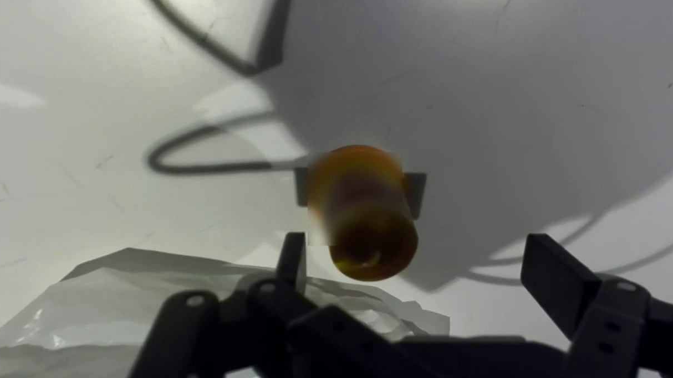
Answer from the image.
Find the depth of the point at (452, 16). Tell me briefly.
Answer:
I'd say 18.3 centimeters.
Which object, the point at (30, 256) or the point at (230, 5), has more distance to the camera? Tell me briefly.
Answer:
Farther: the point at (30, 256)
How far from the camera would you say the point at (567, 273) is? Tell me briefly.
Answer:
Roughly 12.8 centimeters from the viewpoint.
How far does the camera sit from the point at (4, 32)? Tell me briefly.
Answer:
The camera is 17.1 centimeters from the point at (4, 32).
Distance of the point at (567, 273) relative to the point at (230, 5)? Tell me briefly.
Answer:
I get 16.4 centimeters.
